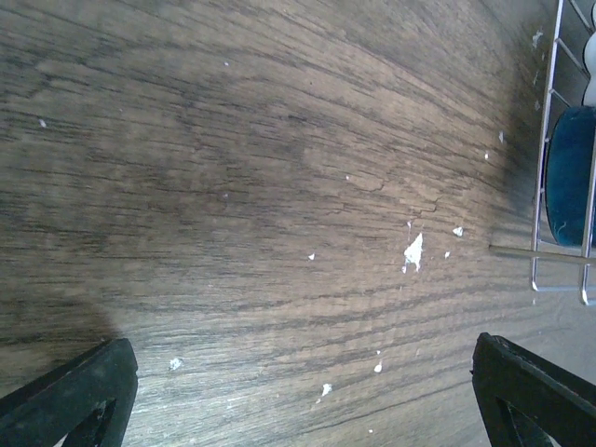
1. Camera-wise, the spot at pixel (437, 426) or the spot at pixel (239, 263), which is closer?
The spot at pixel (239, 263).
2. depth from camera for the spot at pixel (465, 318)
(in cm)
22.1 cm.
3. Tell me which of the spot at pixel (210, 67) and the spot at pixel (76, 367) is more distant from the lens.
The spot at pixel (210, 67).
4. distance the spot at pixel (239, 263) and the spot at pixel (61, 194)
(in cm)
5.4 cm.
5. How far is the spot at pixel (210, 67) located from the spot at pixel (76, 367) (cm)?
8.6 cm.
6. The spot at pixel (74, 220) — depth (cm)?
9.0 cm.
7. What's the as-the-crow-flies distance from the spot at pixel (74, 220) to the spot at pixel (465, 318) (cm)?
21.2 cm.
